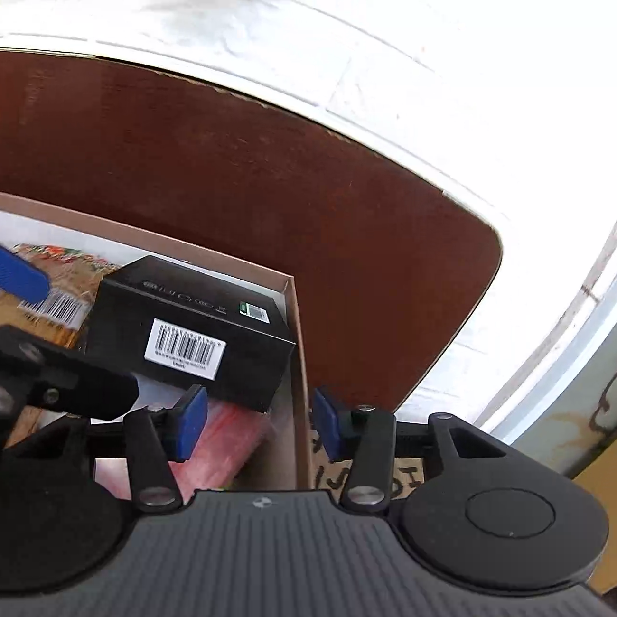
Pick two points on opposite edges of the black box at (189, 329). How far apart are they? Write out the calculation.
True size ≈ 10.3 cm
Endpoints: (97, 299), (288, 362)
Size in the image = √((288 - 97)² + (362 - 299)²) = 201 px
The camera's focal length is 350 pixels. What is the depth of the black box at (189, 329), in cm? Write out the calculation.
Distance from the camera = focal length · true size / size in the image = 350 · 10.3 / 201 = 17.9 cm
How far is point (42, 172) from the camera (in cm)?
23.4
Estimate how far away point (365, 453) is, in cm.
7.3
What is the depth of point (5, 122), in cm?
20.9
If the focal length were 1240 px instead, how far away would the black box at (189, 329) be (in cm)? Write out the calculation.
Distance from the camera = focal length · true size / size in the image = 1240 · 10.3 / 201 = 63.5 cm
